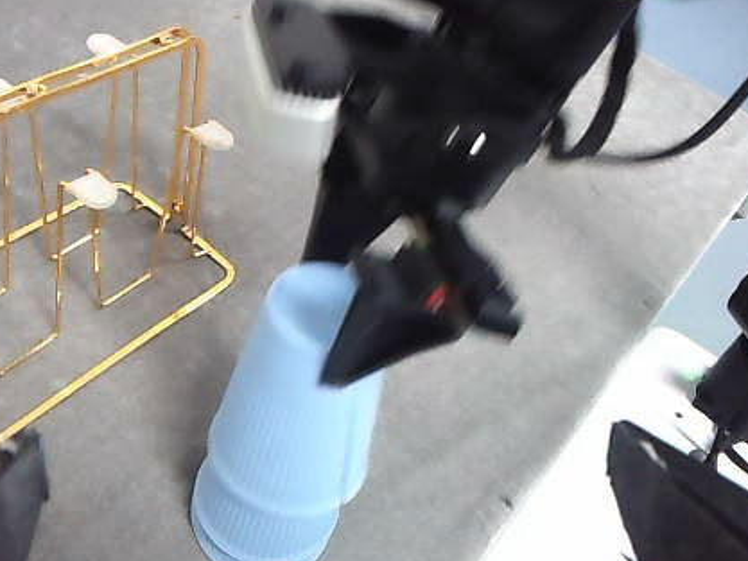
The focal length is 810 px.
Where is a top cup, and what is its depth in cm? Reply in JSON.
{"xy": [311, 359], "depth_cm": 34.5}
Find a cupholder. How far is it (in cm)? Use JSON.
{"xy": [13, 244], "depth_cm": 58.5}
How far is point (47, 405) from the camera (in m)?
0.506
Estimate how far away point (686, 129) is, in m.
0.896
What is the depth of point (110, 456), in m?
0.493
